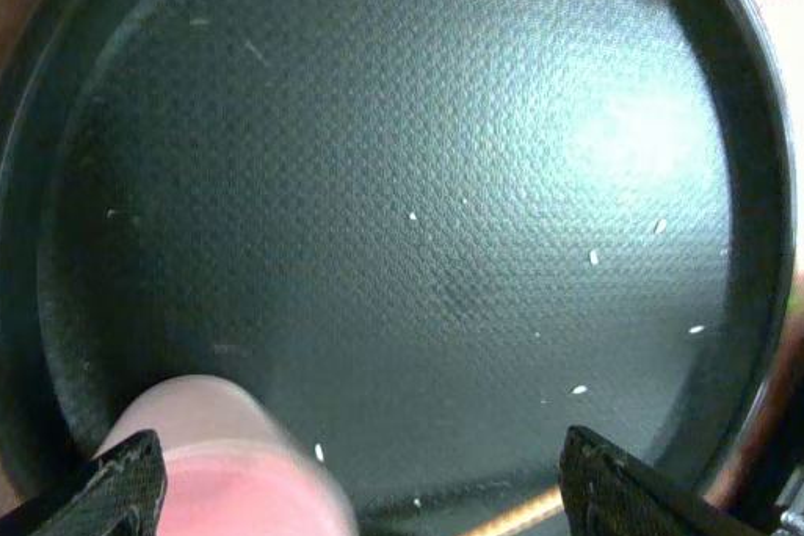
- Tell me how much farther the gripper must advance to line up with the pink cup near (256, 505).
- 21 millimeters
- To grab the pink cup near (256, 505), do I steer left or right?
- left
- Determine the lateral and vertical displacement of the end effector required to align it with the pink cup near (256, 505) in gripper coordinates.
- 28 millimeters to the left, 39 millimeters down
